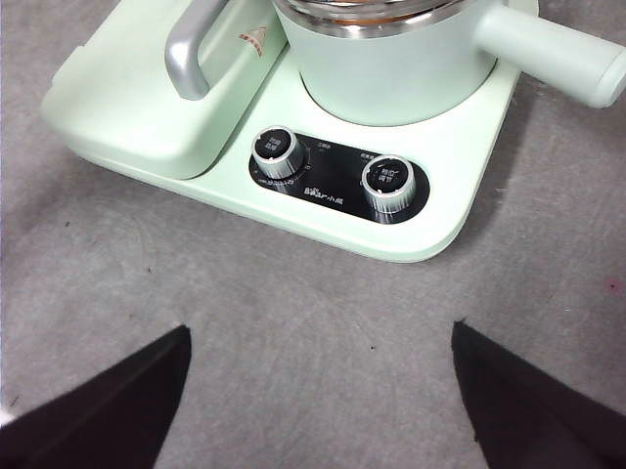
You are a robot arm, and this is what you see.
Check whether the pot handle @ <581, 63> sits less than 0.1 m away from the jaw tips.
No
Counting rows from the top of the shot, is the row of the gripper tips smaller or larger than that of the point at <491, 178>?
Larger
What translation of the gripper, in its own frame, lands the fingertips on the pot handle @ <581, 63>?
0.136 m to the right / 0.071 m up / 0.144 m forward
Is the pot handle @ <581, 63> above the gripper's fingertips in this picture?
Yes
